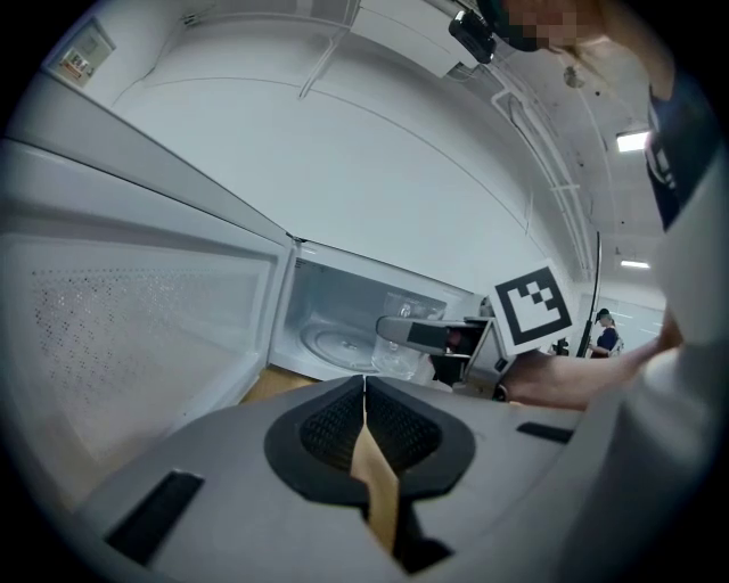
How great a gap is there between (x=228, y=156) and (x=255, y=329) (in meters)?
1.063

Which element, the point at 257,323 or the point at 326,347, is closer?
the point at 257,323

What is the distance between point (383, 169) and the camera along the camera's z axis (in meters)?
0.986

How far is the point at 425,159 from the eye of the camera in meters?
1.075

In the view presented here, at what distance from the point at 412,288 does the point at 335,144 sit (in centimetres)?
110.6

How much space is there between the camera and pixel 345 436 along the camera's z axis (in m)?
0.081

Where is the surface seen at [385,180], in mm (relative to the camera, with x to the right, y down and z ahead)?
(148, -728, 1002)

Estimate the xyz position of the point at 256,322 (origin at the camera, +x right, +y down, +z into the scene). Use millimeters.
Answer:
(-157, 46, 230)

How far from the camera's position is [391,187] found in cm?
102.1

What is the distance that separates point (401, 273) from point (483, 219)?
1619 mm

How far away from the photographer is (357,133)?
0.893m

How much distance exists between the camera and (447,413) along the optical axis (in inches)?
2.38

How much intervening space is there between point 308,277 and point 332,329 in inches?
6.80

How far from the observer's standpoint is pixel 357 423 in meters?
0.093

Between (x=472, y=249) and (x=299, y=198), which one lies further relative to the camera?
(x=472, y=249)

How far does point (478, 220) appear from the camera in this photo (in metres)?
1.316

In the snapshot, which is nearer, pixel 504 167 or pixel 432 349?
pixel 432 349

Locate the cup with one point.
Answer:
[393, 361]
